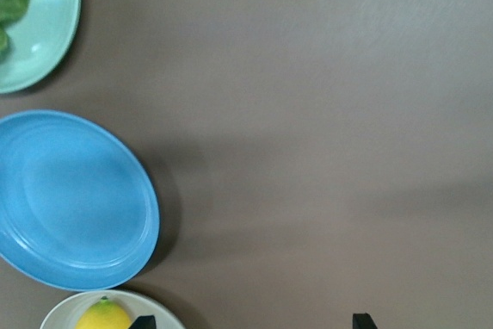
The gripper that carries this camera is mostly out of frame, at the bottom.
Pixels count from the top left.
In the wrist camera view, aligning the jaws with the lemon at column 104, row 323 takes a move of 0.178 meters to the left and 0.101 meters down.
Along the gripper's pointing direction, the lemon at column 104, row 323 lies ahead of the fingertips by 0.191 meters.
